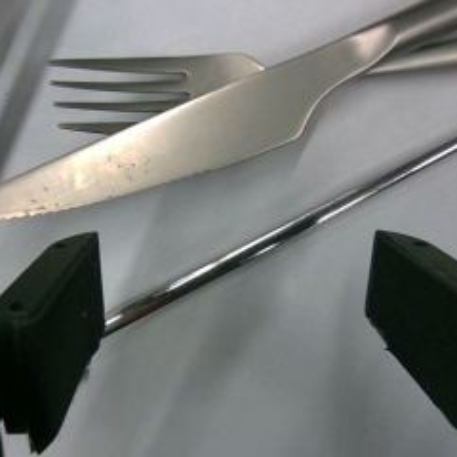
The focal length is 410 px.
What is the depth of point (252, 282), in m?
0.129
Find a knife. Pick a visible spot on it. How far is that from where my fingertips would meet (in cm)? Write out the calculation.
Where the fingertips would meet: pixel (238, 256), depth ~ 11.4 cm
Knife: pixel (246, 119), depth ~ 11.0 cm
Ahead = object depth - fingertip depth = 11.0 - 11.4 = -0.4 cm
Right of the fingertips ~ 0.2 cm
Down from the fingertips ~ -3.7 cm
Straight-line distance = sqrt(ahead**2 + right**2 + down**2) = sqrt((-0.4)**2 + 0.2**2 + (-3.7)**2) = 3.7 cm
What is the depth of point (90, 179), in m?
0.107
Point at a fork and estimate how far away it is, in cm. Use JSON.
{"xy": [193, 75], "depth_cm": 12.4}
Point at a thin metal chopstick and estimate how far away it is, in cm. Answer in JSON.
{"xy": [172, 290], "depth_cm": 13.0}
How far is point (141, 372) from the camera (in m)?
0.132
